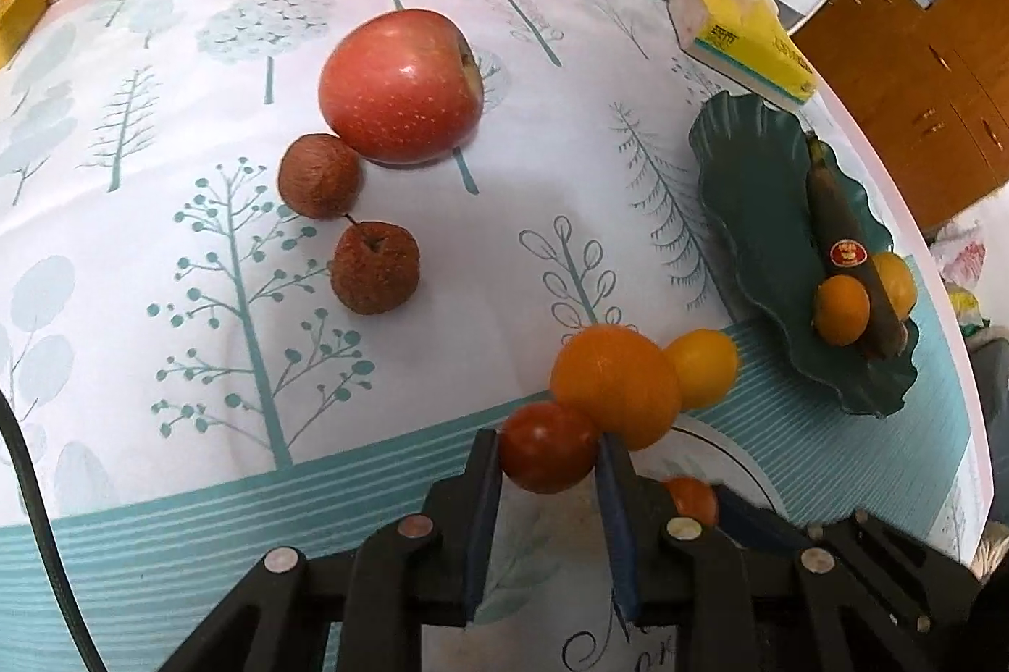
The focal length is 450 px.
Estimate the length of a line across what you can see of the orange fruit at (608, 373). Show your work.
Actual span ≈ 4.1 cm
Opposite edges: (566, 344), (674, 418)
Span in the image = √((674 − 566)² + (418 − 344)²) = 131 px
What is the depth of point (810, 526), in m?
0.13
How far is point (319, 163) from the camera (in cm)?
13.0
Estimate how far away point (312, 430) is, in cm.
12.8
